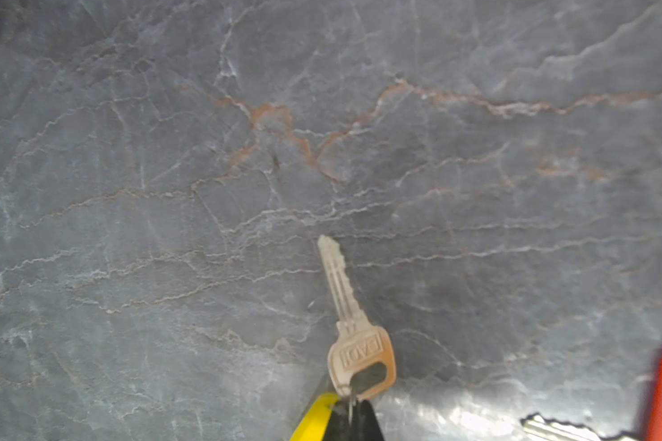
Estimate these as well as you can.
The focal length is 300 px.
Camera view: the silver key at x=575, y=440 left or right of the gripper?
right
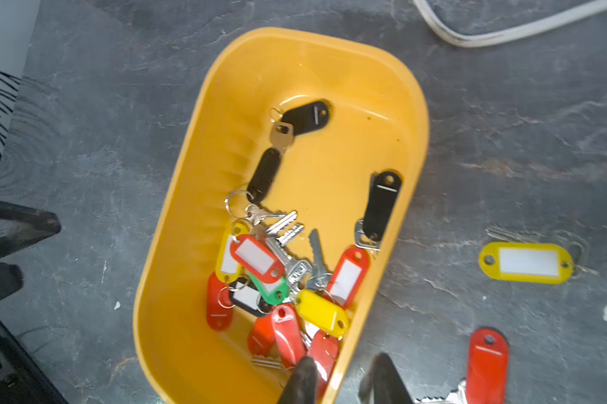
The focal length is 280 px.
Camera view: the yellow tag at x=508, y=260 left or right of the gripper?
right
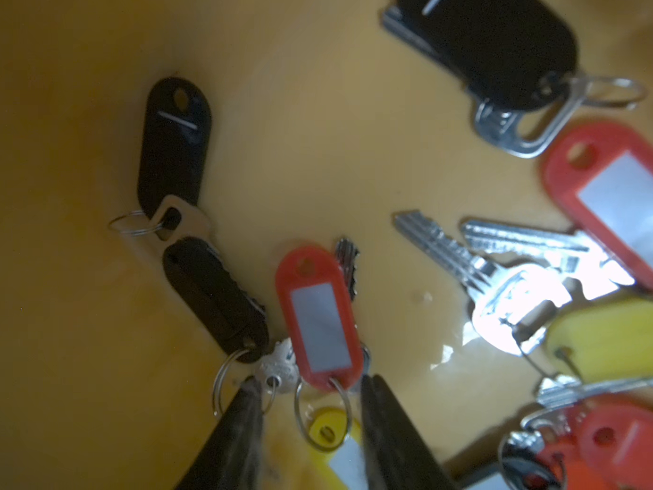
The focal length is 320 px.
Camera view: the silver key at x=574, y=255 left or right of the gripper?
right
